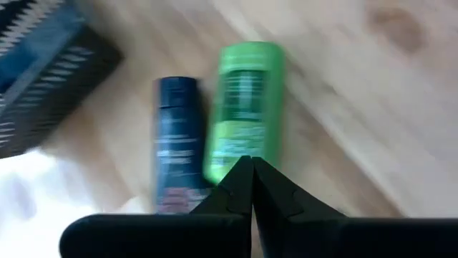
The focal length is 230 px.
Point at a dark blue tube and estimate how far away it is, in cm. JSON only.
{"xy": [174, 143], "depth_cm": 13.7}
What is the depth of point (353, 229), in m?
0.034
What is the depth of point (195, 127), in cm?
13.9
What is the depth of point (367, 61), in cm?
13.0
